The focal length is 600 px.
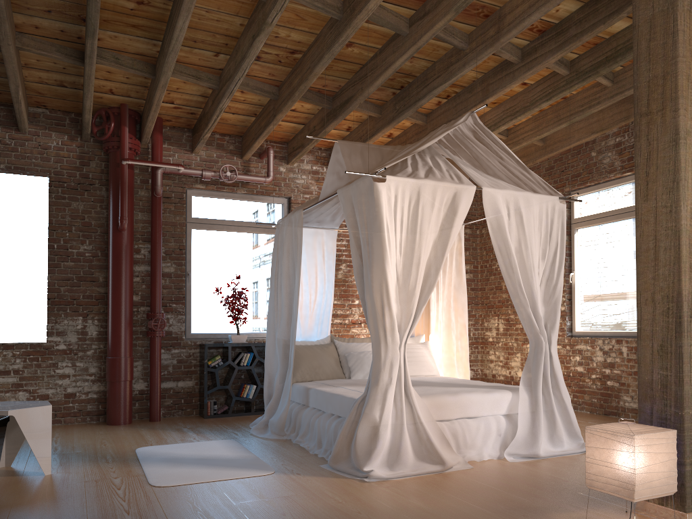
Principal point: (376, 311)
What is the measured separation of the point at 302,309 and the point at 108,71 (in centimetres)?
290

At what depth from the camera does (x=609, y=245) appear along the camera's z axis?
686 cm

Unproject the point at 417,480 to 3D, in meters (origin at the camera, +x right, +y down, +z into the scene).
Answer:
(0.29, 1.13, 3.96)

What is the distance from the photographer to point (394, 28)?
4775 mm

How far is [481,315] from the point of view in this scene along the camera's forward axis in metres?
8.83

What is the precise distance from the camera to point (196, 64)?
18.0 feet

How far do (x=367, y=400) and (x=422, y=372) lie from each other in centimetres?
237

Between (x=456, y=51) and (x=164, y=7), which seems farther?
(x=456, y=51)

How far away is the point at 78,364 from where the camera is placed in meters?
6.44

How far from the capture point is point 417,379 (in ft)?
19.6

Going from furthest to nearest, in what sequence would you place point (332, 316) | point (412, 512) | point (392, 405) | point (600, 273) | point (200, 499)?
point (332, 316)
point (600, 273)
point (392, 405)
point (200, 499)
point (412, 512)

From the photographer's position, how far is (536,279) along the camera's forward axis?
479 centimetres

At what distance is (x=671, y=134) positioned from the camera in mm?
3110

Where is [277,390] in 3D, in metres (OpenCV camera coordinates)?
(-0.95, 0.77, 5.80)

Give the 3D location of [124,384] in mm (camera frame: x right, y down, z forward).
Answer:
(-2675, 780, 6361)

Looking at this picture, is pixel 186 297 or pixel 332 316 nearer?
pixel 186 297

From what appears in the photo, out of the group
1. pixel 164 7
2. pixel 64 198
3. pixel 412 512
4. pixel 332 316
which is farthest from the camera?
pixel 332 316

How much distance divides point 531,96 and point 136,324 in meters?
4.92

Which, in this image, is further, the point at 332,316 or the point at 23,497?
the point at 332,316

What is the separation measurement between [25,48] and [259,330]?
3784 mm

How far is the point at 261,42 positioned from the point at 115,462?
3429 mm

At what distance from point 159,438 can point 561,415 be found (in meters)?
3.62

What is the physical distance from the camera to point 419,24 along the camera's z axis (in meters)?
4.69
